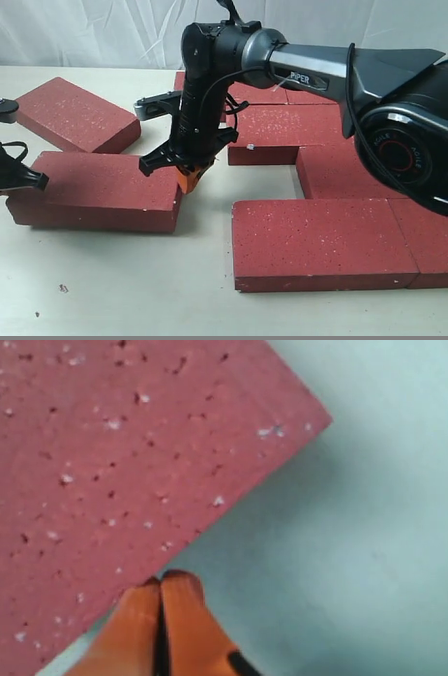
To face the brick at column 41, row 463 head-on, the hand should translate 0.026m to the left and 0.039m up.
